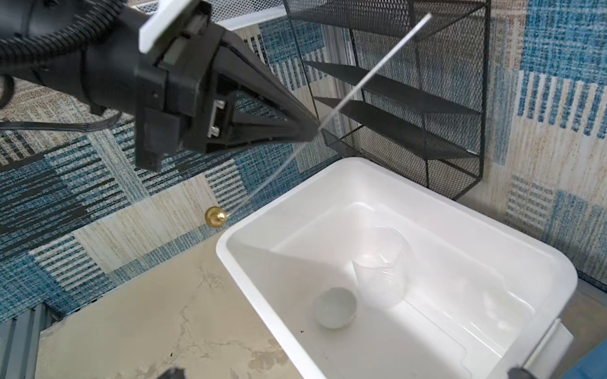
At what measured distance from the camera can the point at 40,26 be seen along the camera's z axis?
187 mm

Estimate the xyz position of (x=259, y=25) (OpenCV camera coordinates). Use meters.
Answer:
(-0.082, -0.306, 0.686)

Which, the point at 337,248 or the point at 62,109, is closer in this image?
the point at 337,248

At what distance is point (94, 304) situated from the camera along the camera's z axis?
65.5cm

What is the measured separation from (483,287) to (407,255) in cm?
12.0

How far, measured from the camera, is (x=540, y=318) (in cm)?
23.1

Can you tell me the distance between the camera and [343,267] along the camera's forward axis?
528mm

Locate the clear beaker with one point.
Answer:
(382,271)

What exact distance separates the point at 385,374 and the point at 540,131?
1.230 feet

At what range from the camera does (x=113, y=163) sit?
66.3cm

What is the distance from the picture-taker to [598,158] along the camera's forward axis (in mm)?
365

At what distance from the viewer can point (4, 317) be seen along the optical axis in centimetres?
67.9

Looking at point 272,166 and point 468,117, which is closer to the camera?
point 468,117

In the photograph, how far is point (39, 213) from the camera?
642mm

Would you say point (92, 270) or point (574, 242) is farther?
point (92, 270)

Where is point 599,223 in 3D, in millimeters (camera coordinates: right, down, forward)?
(401, 43, 390)

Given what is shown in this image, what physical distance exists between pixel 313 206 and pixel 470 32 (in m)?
0.327

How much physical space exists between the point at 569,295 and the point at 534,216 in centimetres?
28.4
